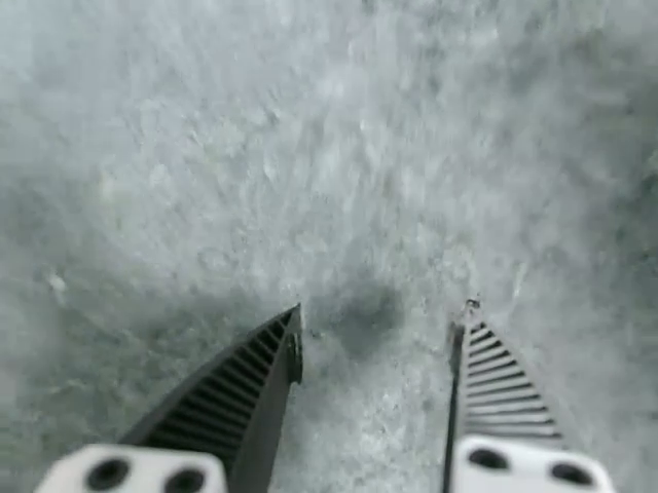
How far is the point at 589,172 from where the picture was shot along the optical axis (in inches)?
5.78

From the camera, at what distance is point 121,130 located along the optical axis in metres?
0.168

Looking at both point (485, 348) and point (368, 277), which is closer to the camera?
point (485, 348)

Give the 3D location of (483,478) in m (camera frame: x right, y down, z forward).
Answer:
(0.023, 0.035, 0.069)

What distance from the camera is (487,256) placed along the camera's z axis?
14.6 cm

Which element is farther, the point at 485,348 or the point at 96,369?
the point at 96,369

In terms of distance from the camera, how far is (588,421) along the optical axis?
134 millimetres

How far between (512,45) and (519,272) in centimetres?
7.7

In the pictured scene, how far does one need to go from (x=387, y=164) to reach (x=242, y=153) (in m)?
0.050

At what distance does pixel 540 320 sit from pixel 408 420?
0.050 meters

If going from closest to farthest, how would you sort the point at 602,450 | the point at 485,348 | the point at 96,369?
the point at 485,348, the point at 602,450, the point at 96,369

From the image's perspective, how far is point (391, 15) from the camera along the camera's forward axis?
0.540 feet

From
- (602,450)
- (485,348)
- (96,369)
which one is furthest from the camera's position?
(96,369)

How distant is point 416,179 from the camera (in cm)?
15.3

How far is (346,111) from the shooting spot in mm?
160

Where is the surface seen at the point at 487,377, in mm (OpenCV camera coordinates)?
(33, 28, 98)

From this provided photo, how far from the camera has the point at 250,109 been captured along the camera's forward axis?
0.539ft

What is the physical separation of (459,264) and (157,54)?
0.132 metres

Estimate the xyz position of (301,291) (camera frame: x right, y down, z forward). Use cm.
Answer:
(-0.9, 1.5, 15.0)

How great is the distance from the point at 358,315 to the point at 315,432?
38 mm

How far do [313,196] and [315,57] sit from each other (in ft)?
0.168

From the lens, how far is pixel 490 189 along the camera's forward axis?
150 millimetres

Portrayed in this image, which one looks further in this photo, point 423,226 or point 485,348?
point 423,226
